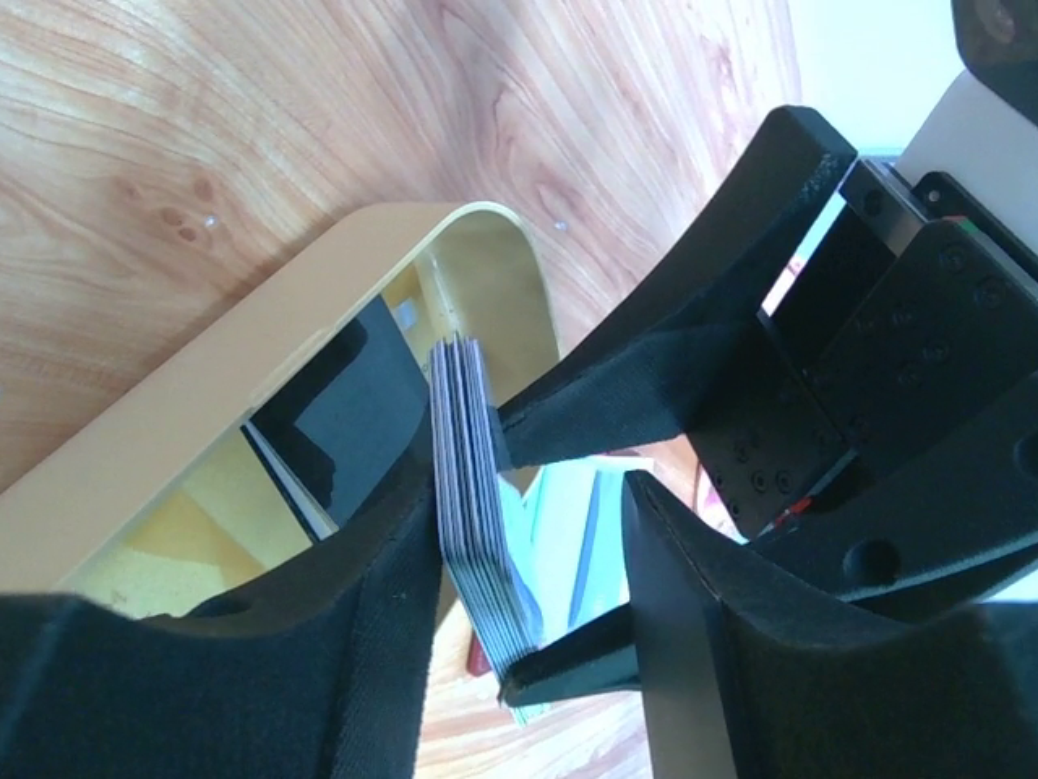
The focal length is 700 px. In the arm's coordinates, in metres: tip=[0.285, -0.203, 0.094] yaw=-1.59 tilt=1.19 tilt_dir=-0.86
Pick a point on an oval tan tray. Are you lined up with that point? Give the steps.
Oval tan tray: at (125, 510)
Spot straight below the gripper: (537, 483)
Error right in the picture ≈ -0.061 m
Error up in the picture ≈ 0.004 m
Picture right, in the arm's axes = (cos(yaw), sin(yaw)) = (cos(-1.59), sin(-1.59)) = (-0.019, -1.000)
Picture up, in the arm's axes = (-sin(yaw), cos(yaw)) = (1.000, -0.019)
Move = error right × picture right + error up × picture up = -0.061 × (-0.019, -1.000) + 0.004 × (1.000, -0.019) = (0.005, 0.061) m
Goal = tip + move = (0.285, -0.203) + (0.005, 0.061) = (0.290, -0.142) m
Length of the move = √(0.005² + 0.061²) = 0.061 m
Lined up (within 0.02 m)? 0.061 ≥ 0.02, so no
